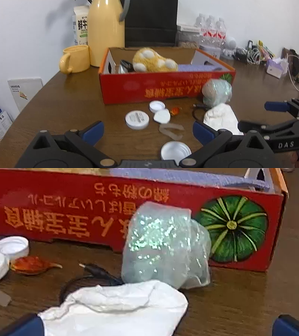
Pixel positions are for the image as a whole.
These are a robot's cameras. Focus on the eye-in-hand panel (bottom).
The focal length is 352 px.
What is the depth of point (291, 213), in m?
0.397
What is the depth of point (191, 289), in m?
0.261
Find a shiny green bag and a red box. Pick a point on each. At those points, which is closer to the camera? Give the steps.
Shiny green bag: at (166, 246), depth ≈ 22.4 cm
Red box: at (112, 210), depth ≈ 27.9 cm
Compare the depths: 22.4 < 27.9
Closer to the camera: shiny green bag
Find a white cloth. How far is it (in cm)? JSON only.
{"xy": [112, 333], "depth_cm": 19.9}
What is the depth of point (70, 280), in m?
0.262
